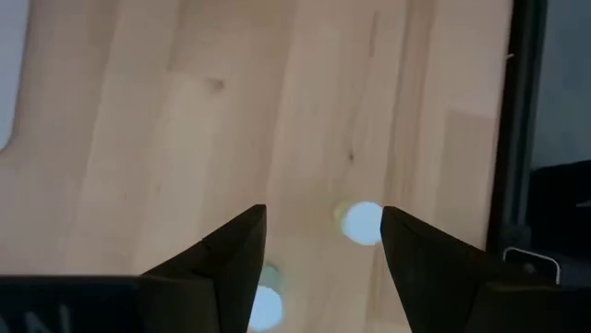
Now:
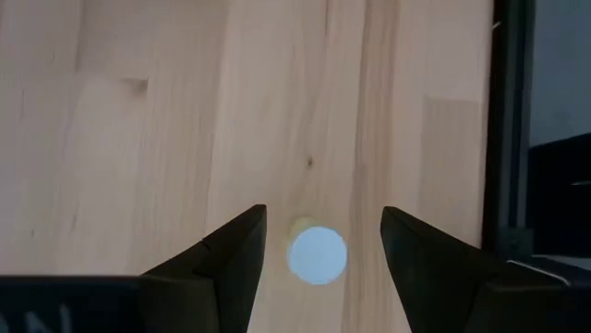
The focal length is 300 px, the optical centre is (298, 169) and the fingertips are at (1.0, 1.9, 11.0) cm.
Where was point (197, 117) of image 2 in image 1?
[262, 113]
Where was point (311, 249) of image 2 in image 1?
[362, 219]
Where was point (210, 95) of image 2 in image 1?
[274, 97]
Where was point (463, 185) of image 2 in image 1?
[474, 187]
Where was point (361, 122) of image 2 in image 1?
[395, 127]
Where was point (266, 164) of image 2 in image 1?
[315, 155]
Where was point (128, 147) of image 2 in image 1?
[206, 135]
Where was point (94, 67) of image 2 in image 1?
[184, 67]
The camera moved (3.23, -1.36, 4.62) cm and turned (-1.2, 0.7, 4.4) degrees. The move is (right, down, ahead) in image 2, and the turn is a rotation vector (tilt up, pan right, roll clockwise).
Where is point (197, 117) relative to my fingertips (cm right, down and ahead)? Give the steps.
Match in image 1: (262, 113)
Lens distortion: small
Without the rotation = (262, 113) rotated by (1.2, -0.7, -4.4) degrees = (254, 109)
Shift in x = 254 - 197 = 57 px
Pixels from centre = 254 - 298 = -44 px
Depth = (focal length × move right - pixels from centre × move ahead) / shift = (300 × 3.23 - (-44) × 4.62) / 57 = (969 - (-203.28)) / 57 = 1172.28 / 57 = 20.6 cm
Right of the camera = (x - centre x) × depth / focal length = (197 - 298) × 20.6 / 300 = -6.9 cm
Down from the camera = (y - centre y) × depth / focal length = (117 - 169) × 20.6 / 300 = -3.6 cm
From the fingertips = (right, down, depth) - fingertips = (-6.9, -3.6, 20.6) - (1.0, 1.9, 11.0) = (-7.9, -5.5, 9.6) cm
Would the fingertips close on that exact spot? no
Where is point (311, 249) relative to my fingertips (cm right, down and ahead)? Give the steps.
Match in image 1: (362, 219)
Lens distortion: small
Without the rotation = (362, 219) rotated by (1.2, -0.7, -4.4) degrees = (361, 208)
Shift in x = 361 - 311 = 50 px
Pixels from centre = 361 - 298 = 63 px
Depth = (focal length × move right - pixels from centre × move ahead) / shift = (300 × 3.23 - 63 × 4.62) / 50 = (969 - 291.06) / 50 = 677.94 / 50 = 13.6 cm
Right of the camera = (x - centre x) × depth / focal length = (311 - 298) × 13.6 / 300 = 0.6 cm
Down from the camera = (y - centre y) × depth / focal length = (249 - 169) × 13.6 / 300 = 3.6 cm
From the fingertips = (right, down, depth) - fingertips = (0.6, 3.6, 13.6) - (1.0, 1.9, 11.0) = (-0.4, 1.7, 2.6) cm
Would the fingertips close on that exact spot? no
